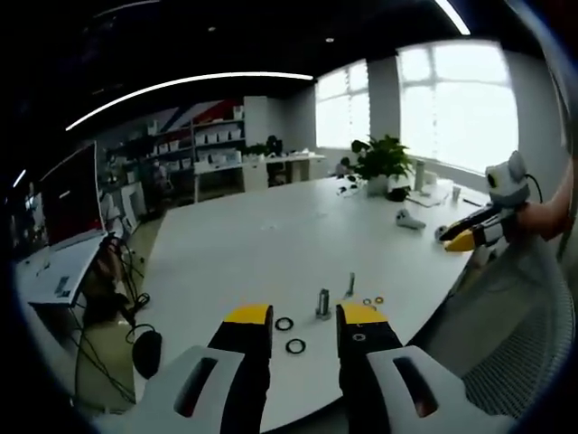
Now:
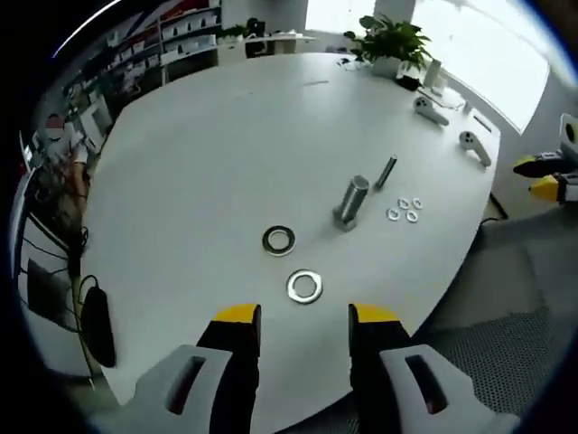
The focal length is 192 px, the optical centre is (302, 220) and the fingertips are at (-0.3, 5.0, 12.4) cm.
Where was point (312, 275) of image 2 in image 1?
[301, 341]
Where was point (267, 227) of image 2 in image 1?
[278, 317]
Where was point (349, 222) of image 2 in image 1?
[325, 315]
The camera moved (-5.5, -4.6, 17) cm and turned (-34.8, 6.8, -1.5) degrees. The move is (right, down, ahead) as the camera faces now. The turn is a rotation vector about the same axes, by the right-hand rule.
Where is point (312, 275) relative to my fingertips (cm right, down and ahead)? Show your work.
Match in image 1: (301, 341)
Lens distortion: too large to triangulate
Estimated depth ≈ 19.1 cm
Right of the camera = (x - centre x) × depth / focal length = (312 - 302) × 19.1 / 192 = 1.0 cm
Down from the camera = (y - centre y) × depth / focal length = (275 - 220) × 19.1 / 192 = 5.5 cm
From the fingertips = (right, down, depth) - fingertips = (1.0, 5.5, 19.1) - (-0.3, 5.0, 12.4) = (1.3, 0.5, 6.7) cm
Between the fingers? no
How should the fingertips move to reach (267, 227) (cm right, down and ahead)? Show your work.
Match in image 1: (278, 317)
Lens distortion: too large to triangulate
Estimated depth ≈ 21.8 cm
Right of the camera = (x - centre x) × depth / focal length = (267 - 302) × 21.8 / 192 = -4.0 cm
Down from the camera = (y - centre y) × depth / focal length = (227 - 220) × 21.8 / 192 = 0.8 cm
From the fingertips = (right, down, depth) - fingertips = (-4.0, 0.8, 21.8) - (-0.3, 5.0, 12.4) = (-3.7, -4.2, 9.4) cm
Between the fingers? no
